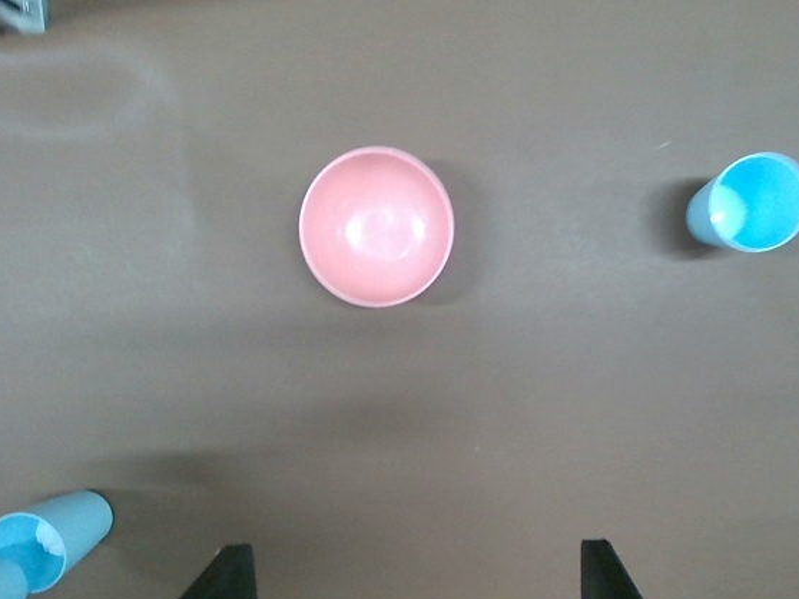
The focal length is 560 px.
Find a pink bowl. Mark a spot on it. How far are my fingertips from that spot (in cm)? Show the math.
Where the fingertips would meet: pixel (420, 548), depth ≈ 16.4 cm
Pink bowl: pixel (375, 222), depth ≈ 51.1 cm
Forward = object depth - fingertip depth = 51.1 - 16.4 = 34.7 cm
Right of the fingertips ≈ -6.4 cm
Down from the fingertips ≈ -17.3 cm
Straight-line distance = sqrt(forward^2 + right^2 + down^2) = sqrt(34.7^2 + (-6.4)^2 + (-17.3)^2) = 39.3 cm
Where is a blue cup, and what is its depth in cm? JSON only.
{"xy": [755, 207], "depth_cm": 49.1}
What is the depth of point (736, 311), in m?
0.521
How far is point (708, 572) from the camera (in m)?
0.555
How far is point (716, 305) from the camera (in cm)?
52.1
